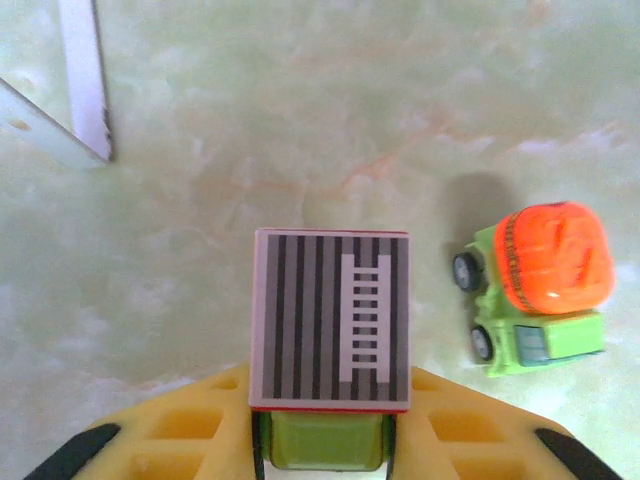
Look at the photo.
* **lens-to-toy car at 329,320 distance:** 6 cm
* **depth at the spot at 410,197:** 14 cm
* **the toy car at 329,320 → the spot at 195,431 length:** 3 cm
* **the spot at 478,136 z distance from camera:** 14 cm
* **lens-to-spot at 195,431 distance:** 7 cm
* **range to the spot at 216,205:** 14 cm
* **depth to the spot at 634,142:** 14 cm
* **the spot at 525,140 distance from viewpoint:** 14 cm
